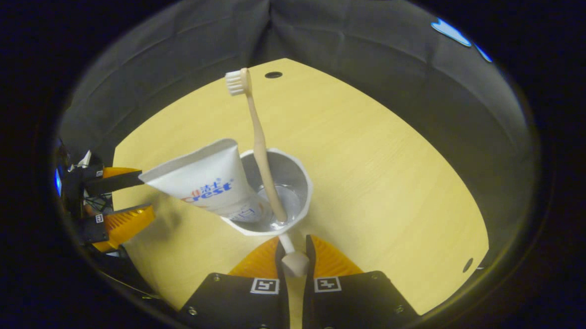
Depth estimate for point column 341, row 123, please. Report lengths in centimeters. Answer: 31.8 cm
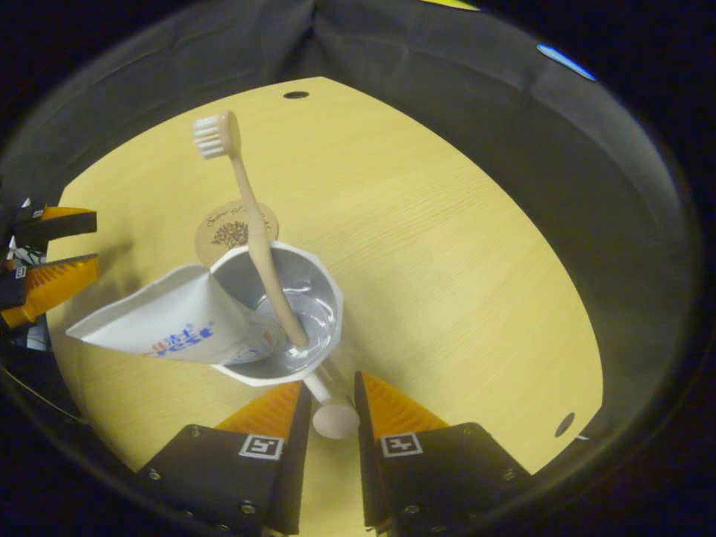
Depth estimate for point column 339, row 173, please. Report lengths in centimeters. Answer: 27.4 cm
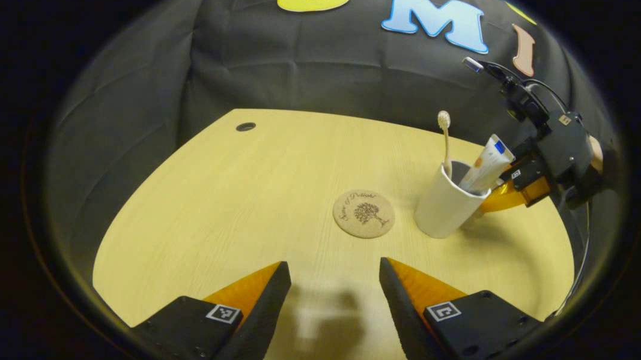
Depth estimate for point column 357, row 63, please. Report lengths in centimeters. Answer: 54.6 cm
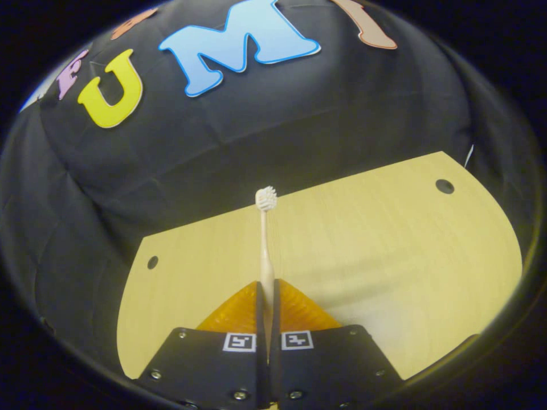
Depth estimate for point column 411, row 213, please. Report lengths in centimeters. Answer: 30.1 cm
